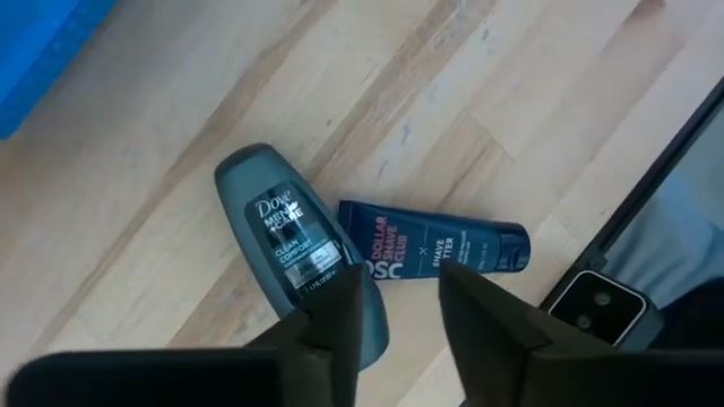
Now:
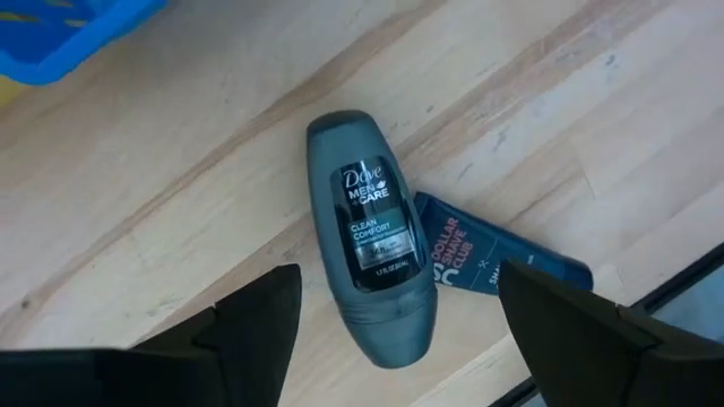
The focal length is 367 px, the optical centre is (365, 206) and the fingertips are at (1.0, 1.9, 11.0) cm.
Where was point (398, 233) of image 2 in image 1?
[322, 246]
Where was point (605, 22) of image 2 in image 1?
[467, 3]
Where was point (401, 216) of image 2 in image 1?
[321, 230]
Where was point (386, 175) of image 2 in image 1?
[299, 196]
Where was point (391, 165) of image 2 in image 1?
[301, 185]
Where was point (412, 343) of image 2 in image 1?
[371, 340]
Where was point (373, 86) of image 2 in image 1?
[270, 116]
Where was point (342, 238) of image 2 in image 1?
[270, 264]
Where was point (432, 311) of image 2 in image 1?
[380, 308]
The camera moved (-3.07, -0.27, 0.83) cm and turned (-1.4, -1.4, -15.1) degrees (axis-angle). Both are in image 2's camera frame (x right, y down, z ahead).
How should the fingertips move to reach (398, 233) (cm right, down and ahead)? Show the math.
In image 1: (322, 246)
Lens distortion: small
Without the rotation = (322, 246) rotated by (1.4, 1.4, 15.1) degrees = (323, 226)
Parallax in x = 323 - 398 = -75 px
Pixels from centre = 323 - 365 = -42 px
Depth = (focal length * move right - pixels from centre * move ahead) / parallax = (367 * (-3.07) - (-42) * 0.83) / (-75) = (-1126.69 - (-34.86)) / (-75) = -1091.83 / (-75) = 14.6 cm
Right of the camera = (x - centre x) * depth / focal length = (398 - 365) * 14.6 / 367 = 1.3 cm
Down from the camera = (y - centre y) * depth / focal length = (233 - 206) * 14.6 / 367 = 1.1 cm
From the fingertips = (right, down, depth) - fingertips = (1.3, 1.1, 14.6) - (1.0, 1.9, 11.0) = (0.3, -0.8, 3.6) cm
Would the fingertips close on that exact spot? no
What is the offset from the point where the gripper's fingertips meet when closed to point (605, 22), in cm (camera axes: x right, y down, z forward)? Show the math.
In image 1: (467, 3)
Lens distortion: small
Without the rotation = (467, 3) rotated by (1.4, 1.4, 15.1) degrees = (530, 25)
Parallax in x = 530 - 605 = -75 px
Pixels from centre = 530 - 365 = 165 px
Depth = (focal length * move right - pixels from centre * move ahead) / parallax = (367 * (-3.07) - 165 * 0.83) / (-75) = (-1126.69 - 136.95) / (-75) = -1263.64 / (-75) = 16.8 cm
Right of the camera ≈ 11.1 cm
Down from the camera ≈ -8.5 cm
From the fingertips = (right, down, depth) - fingertips = (11.1, -8.5, 16.8) - (1.0, 1.9, 11.0) = (10.1, -10.4, 5.8) cm
Would the fingertips close on that exact spot? no
